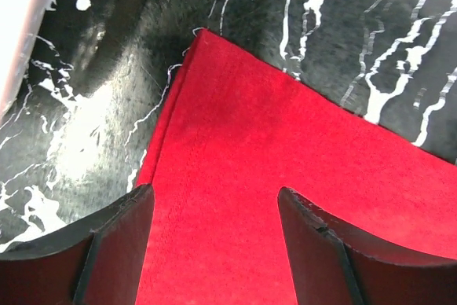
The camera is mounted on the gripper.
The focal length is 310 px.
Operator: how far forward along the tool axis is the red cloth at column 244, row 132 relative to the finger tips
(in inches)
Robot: approximately 1.6 in
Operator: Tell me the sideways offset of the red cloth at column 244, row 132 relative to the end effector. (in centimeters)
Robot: right: 1.5 cm
